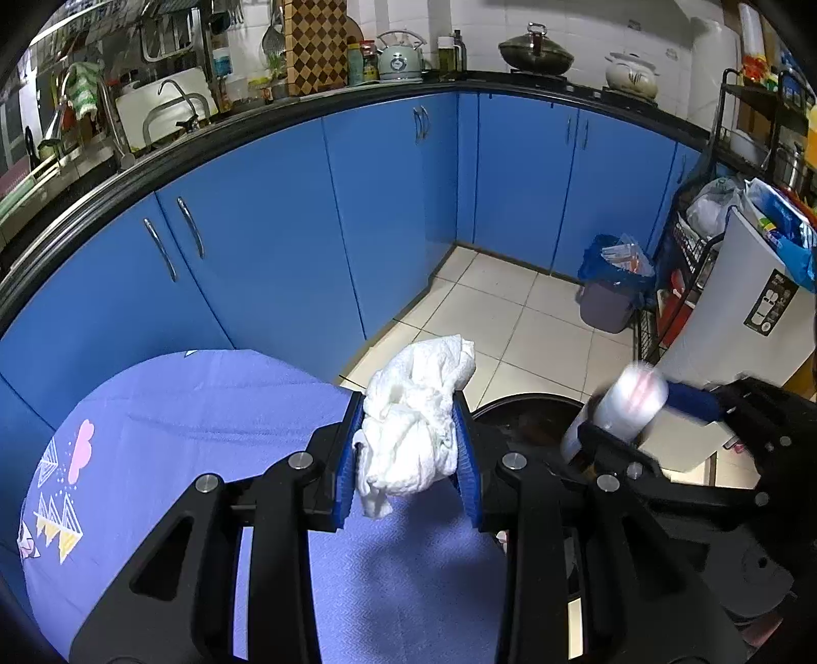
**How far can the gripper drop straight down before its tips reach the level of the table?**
The tips are 0.091 meters up.

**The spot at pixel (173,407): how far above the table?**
It's 0.000 meters up.

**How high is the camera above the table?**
The camera is at 0.209 meters.

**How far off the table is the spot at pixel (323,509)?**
Its height is 0.136 meters.

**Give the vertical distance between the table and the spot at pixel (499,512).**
It's 0.135 meters up.

